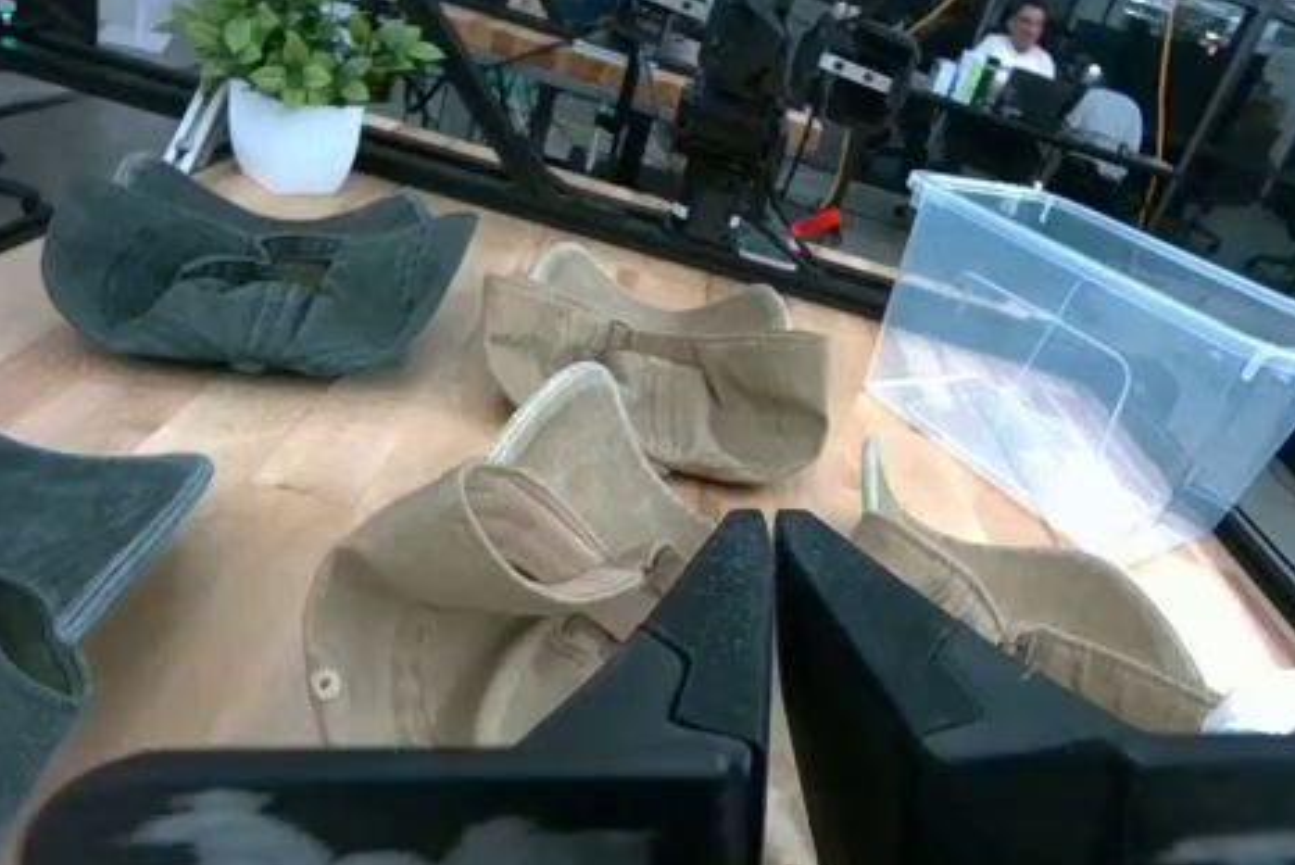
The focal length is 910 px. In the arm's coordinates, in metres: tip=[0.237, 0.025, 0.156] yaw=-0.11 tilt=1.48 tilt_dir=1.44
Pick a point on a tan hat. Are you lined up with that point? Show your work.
Tan hat: pixel (721, 371)
Spot straight below the gripper: below the picture
Offset right in the picture ≈ 0.036 m
Offset up in the picture ≈ 0.393 m
Picture right, in the arm's axes = (cos(yaw), sin(yaw)) = (cos(-0.11), sin(-0.11)) = (0.994, -0.110)
Picture up, in the arm's axes = (-sin(yaw), cos(yaw)) = (0.110, 0.994)
Move = offset right * picture right + offset up * picture up = 0.036 * (0.994, -0.110) + 0.393 * (0.110, 0.994) = (0.079, 0.387) m
New position = tip + move = (0.237, 0.025) + (0.079, 0.387) = (0.316, 0.412) m
Length of the move = sqrt(0.079^2 + 0.387^2) = 0.395 m
Lined up (within 0.02 m)? 0.395 >= 0.02, so no
